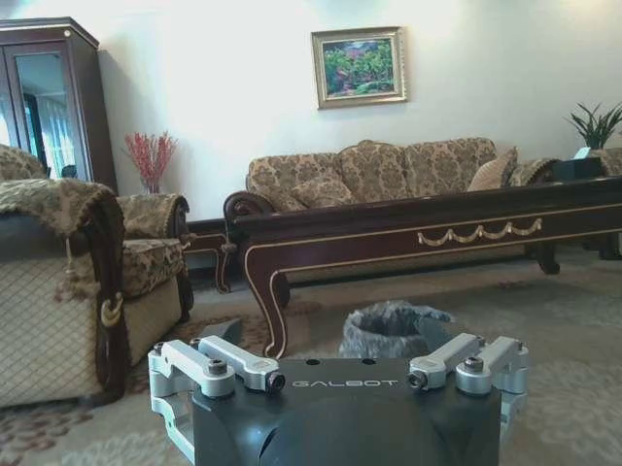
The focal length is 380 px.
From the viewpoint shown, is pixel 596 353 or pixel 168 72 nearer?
pixel 596 353

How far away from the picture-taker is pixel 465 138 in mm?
3297

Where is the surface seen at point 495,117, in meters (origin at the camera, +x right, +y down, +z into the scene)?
(1.695, -1.124, 3.543)

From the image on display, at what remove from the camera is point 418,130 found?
350.6 centimetres

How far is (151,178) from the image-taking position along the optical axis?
317.9 cm

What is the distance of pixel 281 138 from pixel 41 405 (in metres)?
2.709

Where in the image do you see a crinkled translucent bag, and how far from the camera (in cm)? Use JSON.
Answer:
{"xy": [389, 325], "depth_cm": 92.8}

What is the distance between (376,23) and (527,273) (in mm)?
2514

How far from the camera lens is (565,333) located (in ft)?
4.235

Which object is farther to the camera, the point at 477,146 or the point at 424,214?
the point at 477,146

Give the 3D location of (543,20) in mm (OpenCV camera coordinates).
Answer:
(2132, -2014, 3508)

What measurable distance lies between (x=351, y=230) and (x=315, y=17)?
276.0 cm

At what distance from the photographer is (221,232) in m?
2.594

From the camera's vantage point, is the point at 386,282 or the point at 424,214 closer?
the point at 424,214

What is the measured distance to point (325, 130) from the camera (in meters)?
3.445

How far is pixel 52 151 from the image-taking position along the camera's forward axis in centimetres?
288.7

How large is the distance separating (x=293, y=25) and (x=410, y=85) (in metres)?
1.164

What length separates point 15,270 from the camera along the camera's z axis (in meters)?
1.082
